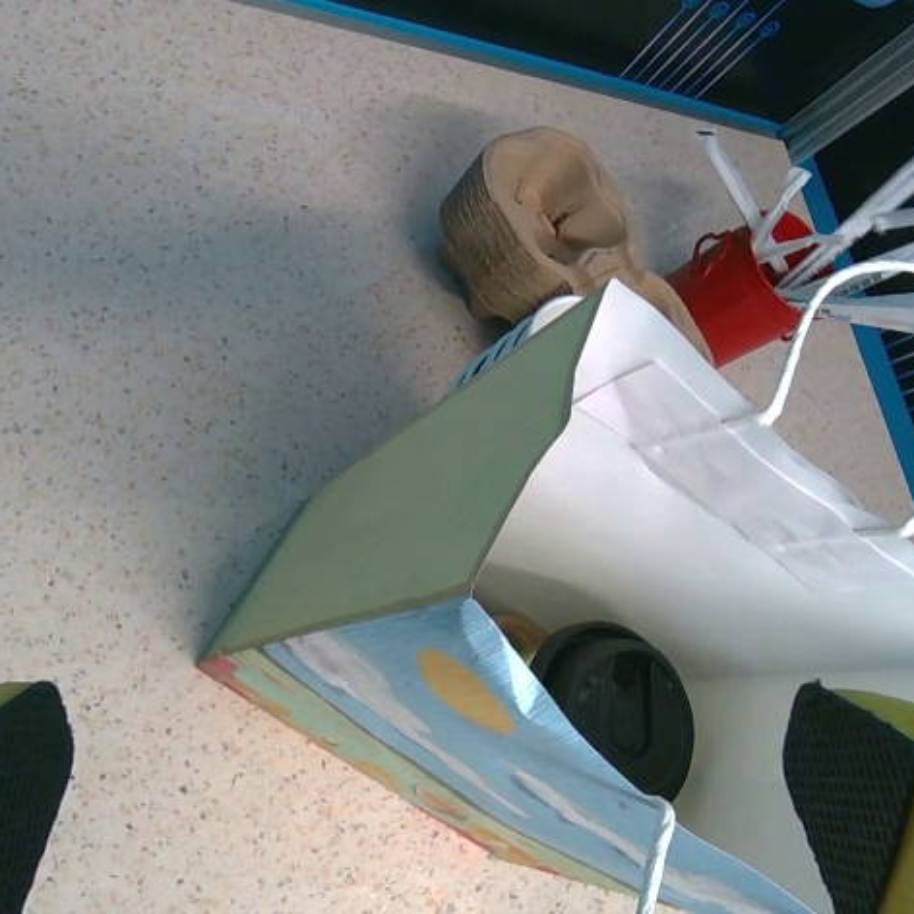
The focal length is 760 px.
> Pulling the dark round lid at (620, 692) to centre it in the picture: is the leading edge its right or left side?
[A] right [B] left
B
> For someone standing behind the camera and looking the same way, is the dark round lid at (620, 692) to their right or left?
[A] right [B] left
A
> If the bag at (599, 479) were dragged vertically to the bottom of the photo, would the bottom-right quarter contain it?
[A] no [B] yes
B
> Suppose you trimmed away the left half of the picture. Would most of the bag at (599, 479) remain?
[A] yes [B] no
A
